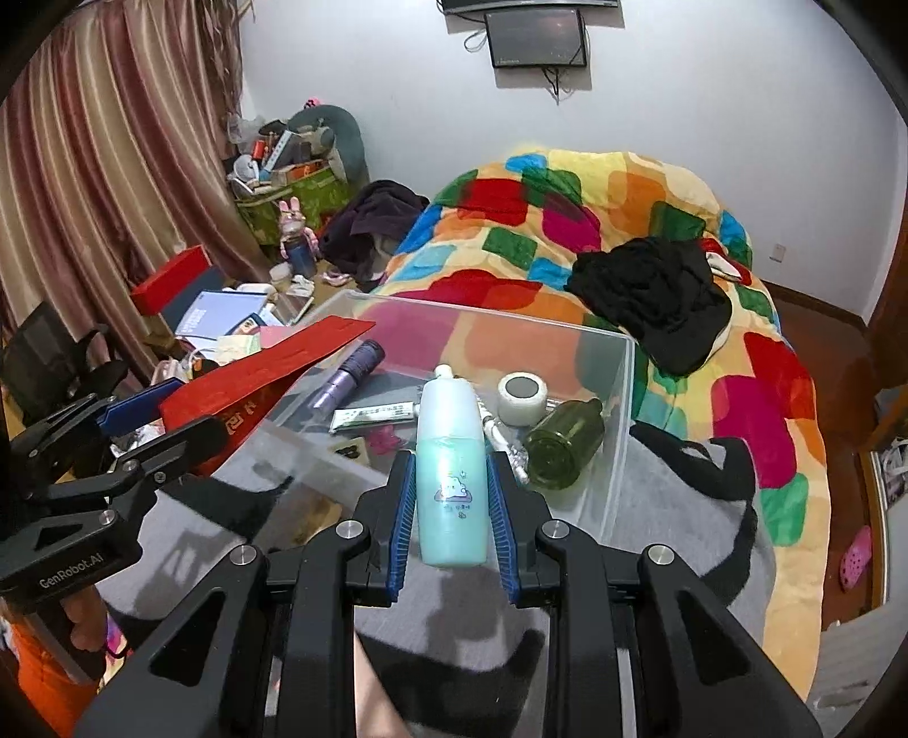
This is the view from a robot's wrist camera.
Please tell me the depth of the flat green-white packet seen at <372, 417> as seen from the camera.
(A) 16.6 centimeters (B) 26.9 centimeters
(B) 26.9 centimeters
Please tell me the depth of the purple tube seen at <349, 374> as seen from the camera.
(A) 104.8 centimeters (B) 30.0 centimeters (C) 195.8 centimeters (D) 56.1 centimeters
(B) 30.0 centimeters
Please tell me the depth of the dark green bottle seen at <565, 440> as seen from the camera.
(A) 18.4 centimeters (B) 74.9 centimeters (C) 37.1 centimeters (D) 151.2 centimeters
(A) 18.4 centimeters
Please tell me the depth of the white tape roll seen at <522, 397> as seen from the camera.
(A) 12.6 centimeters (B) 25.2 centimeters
(B) 25.2 centimeters
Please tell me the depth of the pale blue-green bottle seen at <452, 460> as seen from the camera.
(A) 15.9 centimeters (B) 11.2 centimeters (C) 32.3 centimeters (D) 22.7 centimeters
(B) 11.2 centimeters
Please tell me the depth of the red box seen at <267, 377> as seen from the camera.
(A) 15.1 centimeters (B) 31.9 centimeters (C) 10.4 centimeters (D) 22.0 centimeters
(A) 15.1 centimeters
